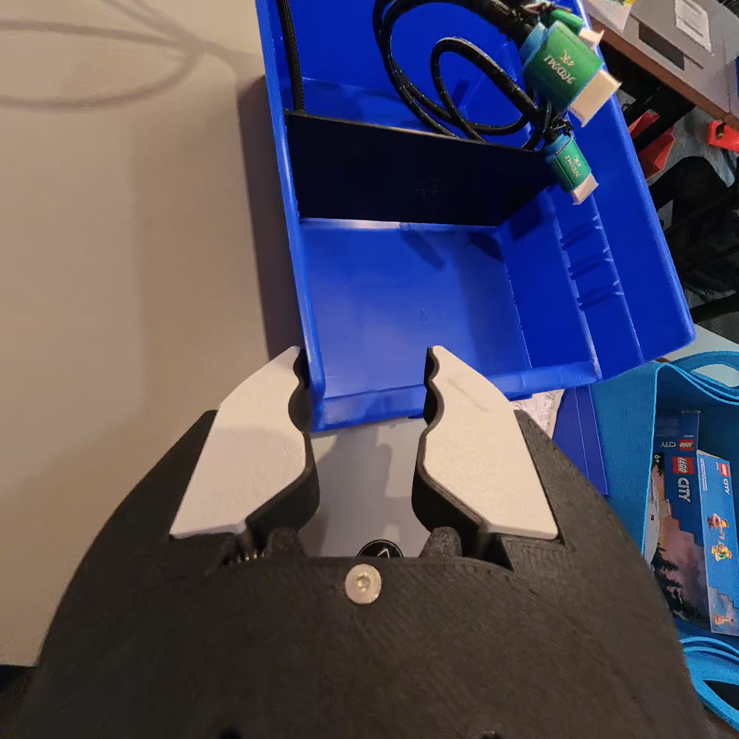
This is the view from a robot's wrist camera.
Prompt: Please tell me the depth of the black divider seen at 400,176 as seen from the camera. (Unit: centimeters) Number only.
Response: 19.7

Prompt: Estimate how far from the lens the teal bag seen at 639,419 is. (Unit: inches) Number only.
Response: 18.0

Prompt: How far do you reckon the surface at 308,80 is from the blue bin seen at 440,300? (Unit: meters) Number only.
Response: 0.209

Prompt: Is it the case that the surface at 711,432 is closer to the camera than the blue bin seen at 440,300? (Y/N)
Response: N.

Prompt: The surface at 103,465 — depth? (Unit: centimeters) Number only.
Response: 16.6

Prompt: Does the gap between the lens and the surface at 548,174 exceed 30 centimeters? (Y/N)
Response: N.

